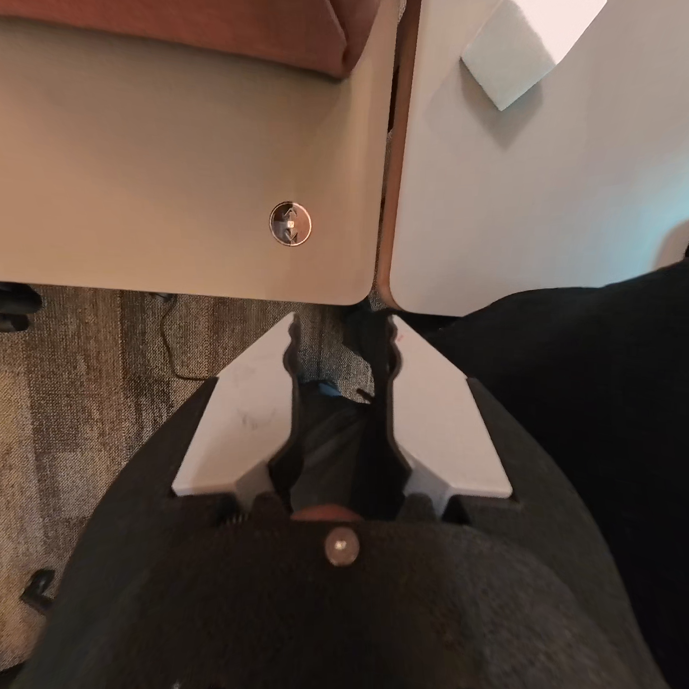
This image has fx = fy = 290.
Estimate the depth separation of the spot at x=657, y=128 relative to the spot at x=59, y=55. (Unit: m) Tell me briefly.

Around 0.058 m deeper.

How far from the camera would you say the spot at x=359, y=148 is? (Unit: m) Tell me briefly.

Roughly 0.239 m.

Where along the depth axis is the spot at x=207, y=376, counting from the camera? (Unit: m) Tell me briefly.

Roughly 0.973 m.

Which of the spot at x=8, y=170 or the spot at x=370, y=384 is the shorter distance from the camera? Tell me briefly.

It's the spot at x=8, y=170.

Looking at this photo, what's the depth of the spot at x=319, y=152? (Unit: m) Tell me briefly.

0.234 m.

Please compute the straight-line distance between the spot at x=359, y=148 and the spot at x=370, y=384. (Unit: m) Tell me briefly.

The distance is about 0.926 m.

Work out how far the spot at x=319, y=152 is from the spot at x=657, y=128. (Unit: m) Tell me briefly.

Straight line: 0.294 m.

